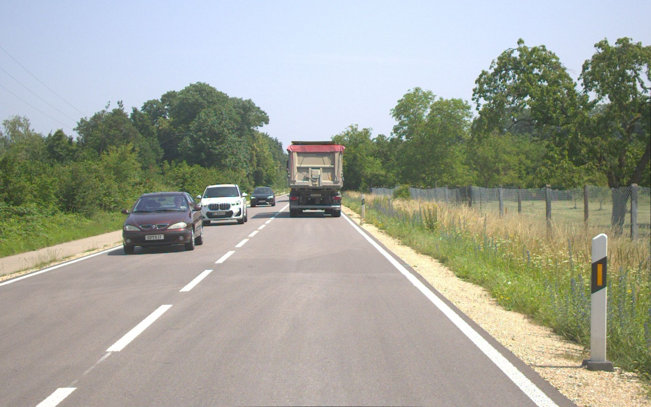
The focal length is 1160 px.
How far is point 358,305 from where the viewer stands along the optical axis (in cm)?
1457

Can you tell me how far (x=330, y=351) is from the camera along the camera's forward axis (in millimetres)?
10658

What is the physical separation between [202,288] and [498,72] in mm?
29992

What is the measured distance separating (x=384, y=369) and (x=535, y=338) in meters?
2.97

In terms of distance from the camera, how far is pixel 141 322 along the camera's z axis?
509 inches

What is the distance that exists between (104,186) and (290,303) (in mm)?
37675

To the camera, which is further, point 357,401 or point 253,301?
point 253,301

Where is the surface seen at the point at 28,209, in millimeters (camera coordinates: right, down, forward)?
(-10424, 337, 41113)

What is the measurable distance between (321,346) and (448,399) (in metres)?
2.90

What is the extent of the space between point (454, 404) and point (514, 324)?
5332mm

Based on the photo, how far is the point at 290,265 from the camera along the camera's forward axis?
71.5 ft

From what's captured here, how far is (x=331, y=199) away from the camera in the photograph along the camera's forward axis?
5432 centimetres

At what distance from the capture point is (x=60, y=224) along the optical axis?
138ft

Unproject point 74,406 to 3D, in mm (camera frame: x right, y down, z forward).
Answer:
(-1726, 1422, 8050)

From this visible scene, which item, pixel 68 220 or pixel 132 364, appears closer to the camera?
pixel 132 364

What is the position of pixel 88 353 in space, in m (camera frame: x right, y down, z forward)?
(-2.15, 1.41, 10.64)

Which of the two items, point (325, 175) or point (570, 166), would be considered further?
point (325, 175)

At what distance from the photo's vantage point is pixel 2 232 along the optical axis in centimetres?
3374

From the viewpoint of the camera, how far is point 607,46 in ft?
140

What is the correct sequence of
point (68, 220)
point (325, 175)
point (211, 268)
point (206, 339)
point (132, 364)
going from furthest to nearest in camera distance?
point (325, 175) → point (68, 220) → point (211, 268) → point (206, 339) → point (132, 364)

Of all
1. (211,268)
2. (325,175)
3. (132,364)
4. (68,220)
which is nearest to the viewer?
(132,364)

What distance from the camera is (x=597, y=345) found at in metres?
11.4

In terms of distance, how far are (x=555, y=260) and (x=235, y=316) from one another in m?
8.06
